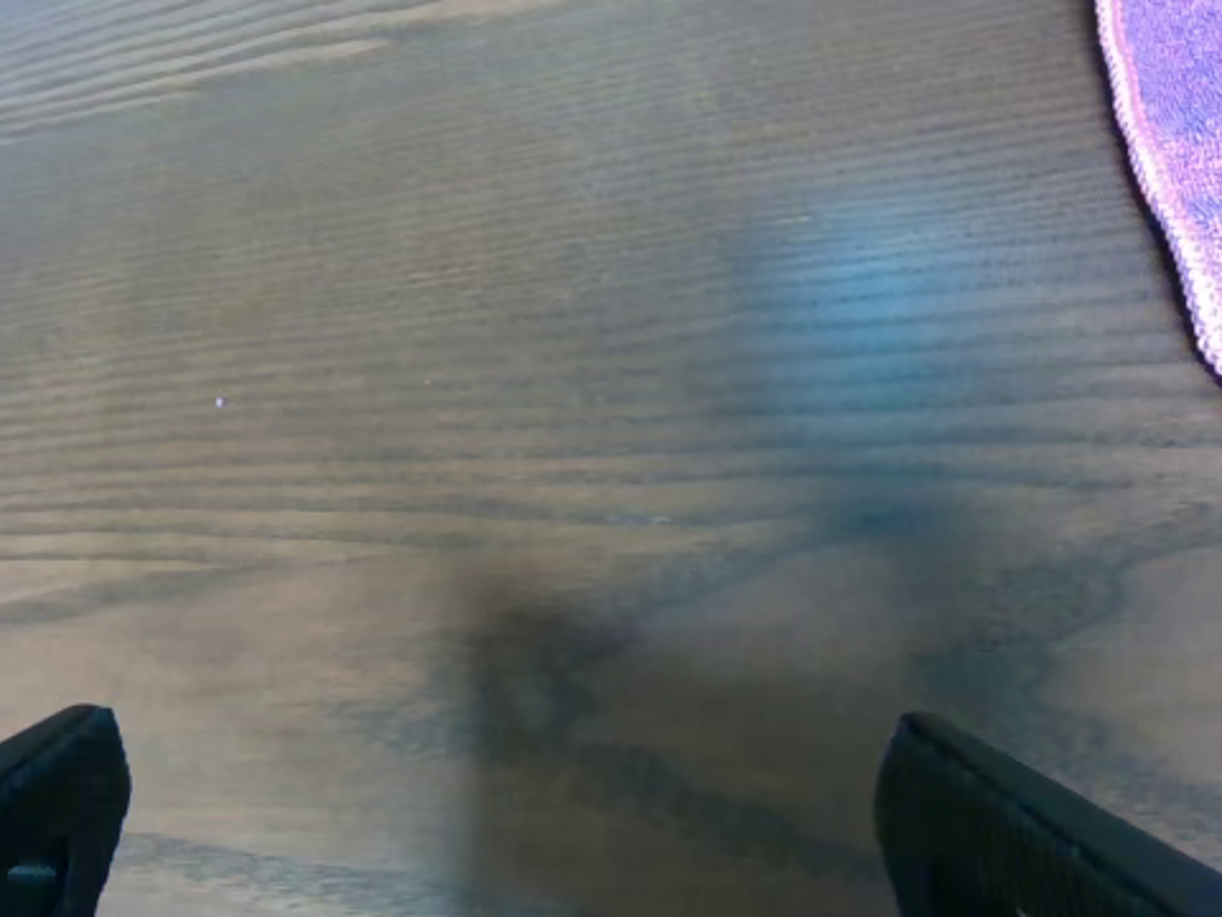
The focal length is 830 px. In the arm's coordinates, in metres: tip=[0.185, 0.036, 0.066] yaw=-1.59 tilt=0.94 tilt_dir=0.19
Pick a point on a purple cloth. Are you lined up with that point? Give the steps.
Purple cloth: at (1202, 54)
Going straight down, the gripper lands at: (593, 796)
Gap right in the picture ≈ 0.148 m
Gap up in the picture ≈ 0.153 m
Picture right, in the arm's axes = (cos(yaw), sin(yaw)) = (cos(-1.59), sin(-1.59)) = (-0.019, -1.000)
Picture up, in the arm's axes = (-sin(yaw), cos(yaw)) = (1.000, -0.019)
Move = gap right · picture right + gap up · picture up = 0.148 · (-0.019, -1.000) + 0.153 · (1.000, -0.019) = (0.150, -0.151) m
Goal = tip + move = (0.185, 0.036) + (0.150, -0.151) = (0.335, -0.115) m
Length of the move = √(0.150² + (-0.151)²) = 0.213 m
Lined up (within 0.02 m)? 0.213 ≥ 0.02, so no
